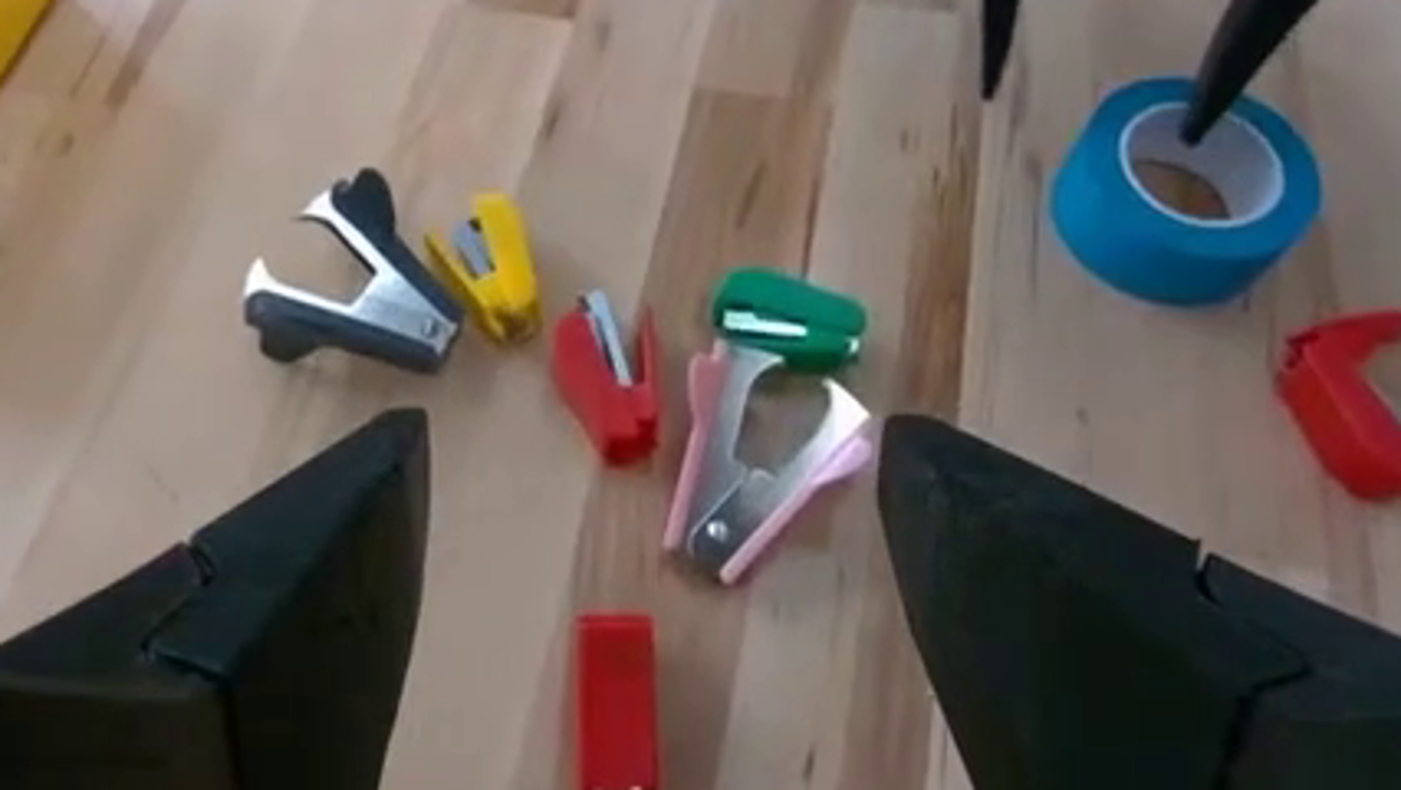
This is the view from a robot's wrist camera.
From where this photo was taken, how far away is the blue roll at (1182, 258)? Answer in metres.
Its depth is about 0.276 m.
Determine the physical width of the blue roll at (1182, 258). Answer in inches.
The blue roll at (1182, 258): about 2.3 in.
